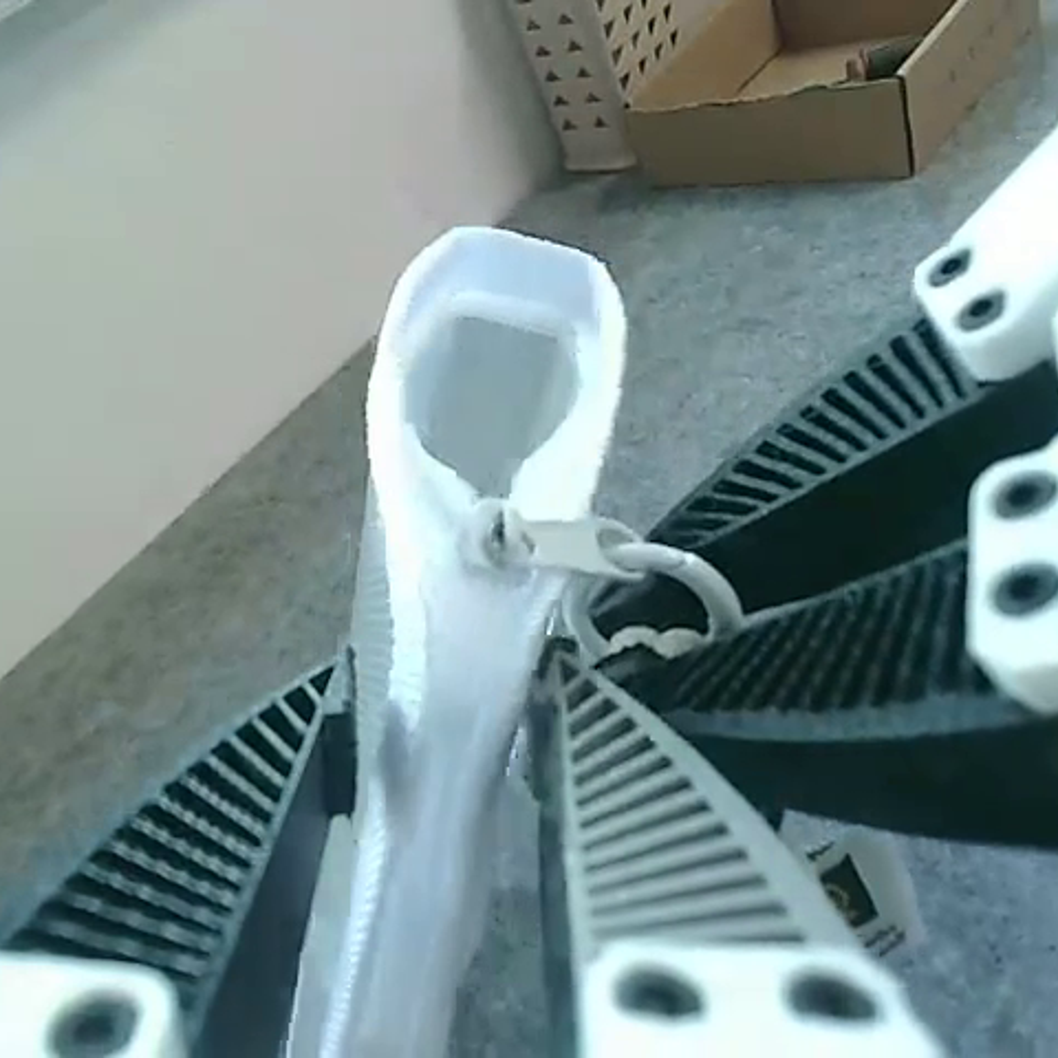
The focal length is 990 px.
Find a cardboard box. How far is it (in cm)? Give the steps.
Pixel: (761, 122)
Opposite edges: (638, 92), (981, 92)
Apparent size = 981 − 638 = 343 px
Physical size ≈ 18.8 cm
Depth = focal length × physical size ÷ apparent size = 990 × 18.8 ÷ 343 = 54.3 cm
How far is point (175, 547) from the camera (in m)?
0.53
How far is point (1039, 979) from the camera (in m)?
0.22
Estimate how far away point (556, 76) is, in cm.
65.1
